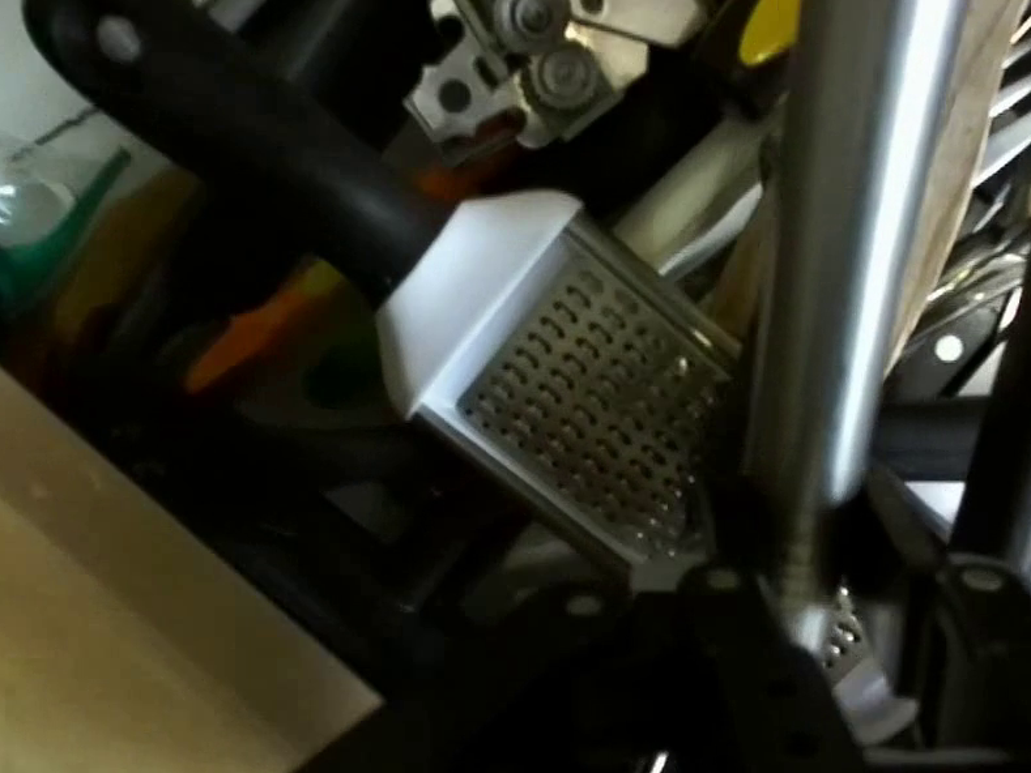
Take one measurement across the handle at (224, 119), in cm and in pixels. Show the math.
Real span ≈ 2.6 cm
Edges: (189, 169), (262, 67)
Span in pixels = √((262 − 189)² + (169 − 67)²) = 125 px
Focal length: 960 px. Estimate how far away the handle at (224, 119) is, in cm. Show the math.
Depth = focal length × real span ÷ span in pixels = 960 × 2.6 ÷ 125 = 20.0 cm
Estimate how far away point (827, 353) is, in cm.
14.0
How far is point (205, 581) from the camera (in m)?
0.134
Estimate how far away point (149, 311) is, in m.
0.277
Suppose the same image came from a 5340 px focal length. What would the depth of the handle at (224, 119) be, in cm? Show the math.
Depth = focal length × real span ÷ span in pixels = 5340 × 2.6 ÷ 125 = 111.1 cm
